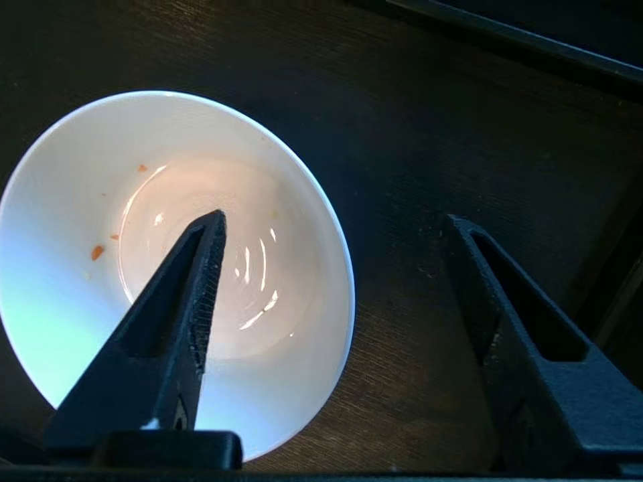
Which one is farther, camera-wise: pixel (126, 426) or pixel (240, 309)?

pixel (240, 309)

What's the z-distance of the dish at (73, 201) from the camera?

6.4 inches

Please tell me whether pixel (289, 89) or pixel (126, 345) is farther from the camera.

pixel (289, 89)

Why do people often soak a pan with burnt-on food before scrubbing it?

Soaking softens and loosens the stuck food so that it comes off with less scrubbing.

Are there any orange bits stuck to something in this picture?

Yes, a few small orange specks are stuck to the inside of the white bowl.

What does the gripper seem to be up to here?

It seems to be getting ready to grasp the bowl by its rim, with one finger over the inside and the other outside, or it may have just let go.

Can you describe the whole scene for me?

A white bowl with a few orange specks inside sits on a dark surface, seen from above. Two black gripper fingers reach in from the bottom, one over the bowl and the other off to the right. Light reflects off the bowl's glossy inside, with a bluish tint toward its lower left.

